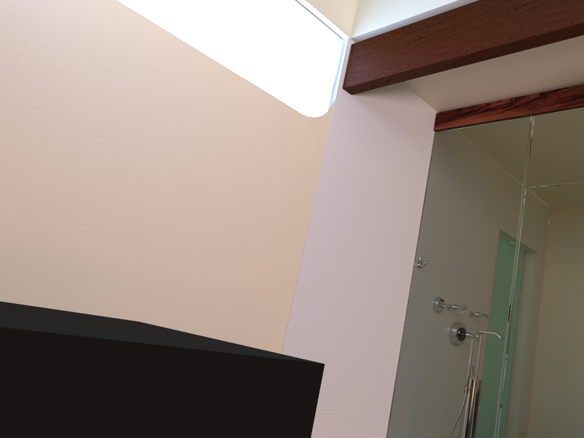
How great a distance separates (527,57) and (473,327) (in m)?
1.58

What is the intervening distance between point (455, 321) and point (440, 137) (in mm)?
1315

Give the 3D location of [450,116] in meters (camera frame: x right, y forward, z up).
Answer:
(1.12, 3.55, 0.86)

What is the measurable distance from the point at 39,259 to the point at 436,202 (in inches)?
99.5

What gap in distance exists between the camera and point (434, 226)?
3.38 metres

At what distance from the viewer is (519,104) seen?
3.22 metres

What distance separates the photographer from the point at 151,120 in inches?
80.1

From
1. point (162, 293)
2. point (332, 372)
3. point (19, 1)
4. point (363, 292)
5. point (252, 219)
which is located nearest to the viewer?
point (19, 1)

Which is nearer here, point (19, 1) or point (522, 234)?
point (19, 1)

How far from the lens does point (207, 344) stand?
1.03 metres

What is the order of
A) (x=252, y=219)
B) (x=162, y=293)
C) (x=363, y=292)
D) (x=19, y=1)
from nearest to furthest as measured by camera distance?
(x=19, y=1) < (x=162, y=293) < (x=252, y=219) < (x=363, y=292)

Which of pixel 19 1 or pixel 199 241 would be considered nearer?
pixel 19 1

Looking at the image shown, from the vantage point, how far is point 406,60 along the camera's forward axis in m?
2.63

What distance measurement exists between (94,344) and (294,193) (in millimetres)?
1942

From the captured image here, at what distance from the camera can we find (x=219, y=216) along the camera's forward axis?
226cm

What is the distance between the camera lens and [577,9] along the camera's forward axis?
207cm

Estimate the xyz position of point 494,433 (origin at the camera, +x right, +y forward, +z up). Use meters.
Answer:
(1.11, 2.78, -1.07)

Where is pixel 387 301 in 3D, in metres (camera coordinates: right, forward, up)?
(0.60, 3.19, -0.39)

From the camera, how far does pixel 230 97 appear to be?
233 cm

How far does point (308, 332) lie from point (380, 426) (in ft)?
3.15

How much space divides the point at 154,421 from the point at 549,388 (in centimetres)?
247

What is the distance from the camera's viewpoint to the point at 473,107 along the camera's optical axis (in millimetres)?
3448

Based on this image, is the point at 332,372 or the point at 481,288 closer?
the point at 332,372
